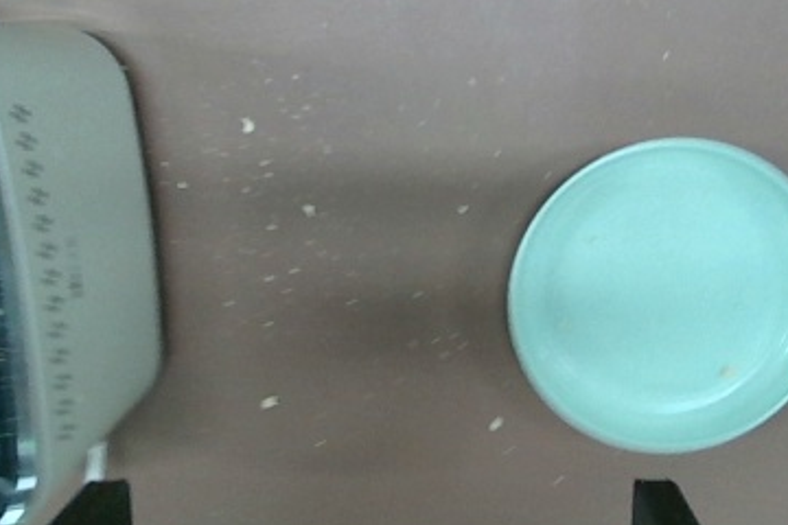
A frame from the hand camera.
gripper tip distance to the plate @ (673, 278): 405 millimetres
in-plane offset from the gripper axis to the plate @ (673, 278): 158 millimetres to the right / 34 millimetres down
